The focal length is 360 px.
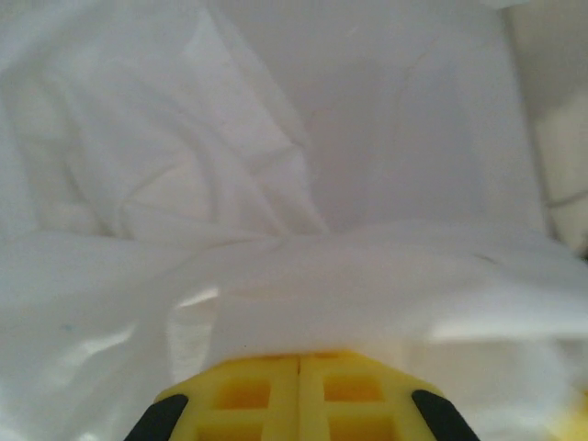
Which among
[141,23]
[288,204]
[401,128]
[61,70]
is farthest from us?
[401,128]

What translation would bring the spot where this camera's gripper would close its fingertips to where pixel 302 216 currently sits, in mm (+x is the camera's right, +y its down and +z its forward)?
(5, -38, 203)

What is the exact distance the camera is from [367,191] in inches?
13.48

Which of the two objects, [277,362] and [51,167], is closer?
[277,362]

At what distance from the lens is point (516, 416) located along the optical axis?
3.91 inches

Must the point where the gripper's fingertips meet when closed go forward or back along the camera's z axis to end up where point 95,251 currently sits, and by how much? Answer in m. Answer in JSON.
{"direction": "forward", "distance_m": 0.113}

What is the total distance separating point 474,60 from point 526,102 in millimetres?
187

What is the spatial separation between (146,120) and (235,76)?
78 millimetres

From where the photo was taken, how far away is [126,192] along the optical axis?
222 mm

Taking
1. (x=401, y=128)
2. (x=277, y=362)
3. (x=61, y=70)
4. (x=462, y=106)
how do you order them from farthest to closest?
(x=462, y=106), (x=401, y=128), (x=61, y=70), (x=277, y=362)

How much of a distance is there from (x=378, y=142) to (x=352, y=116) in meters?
0.039

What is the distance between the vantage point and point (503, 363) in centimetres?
10.3

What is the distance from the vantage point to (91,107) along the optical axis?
215 mm

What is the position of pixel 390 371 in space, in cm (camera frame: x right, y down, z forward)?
(1.9, 3.0, 7.1)

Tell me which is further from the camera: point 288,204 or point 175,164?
point 288,204

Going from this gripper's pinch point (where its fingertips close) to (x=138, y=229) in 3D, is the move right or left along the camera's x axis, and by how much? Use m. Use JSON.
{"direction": "left", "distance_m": 0.099}

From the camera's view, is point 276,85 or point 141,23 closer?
point 141,23

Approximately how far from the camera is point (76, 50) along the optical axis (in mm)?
213

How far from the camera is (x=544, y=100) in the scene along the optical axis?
0.572 meters

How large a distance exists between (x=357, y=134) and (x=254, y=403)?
301 millimetres

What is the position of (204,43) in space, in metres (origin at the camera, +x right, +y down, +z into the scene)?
(-0.065, -0.127, 0.259)

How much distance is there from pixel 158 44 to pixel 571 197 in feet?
2.107

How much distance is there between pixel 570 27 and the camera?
524 mm

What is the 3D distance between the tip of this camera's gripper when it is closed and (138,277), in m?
0.152

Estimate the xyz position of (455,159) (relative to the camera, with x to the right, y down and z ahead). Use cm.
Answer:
(19.3, -7.3, 43.1)

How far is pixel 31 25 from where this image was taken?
0.201 metres
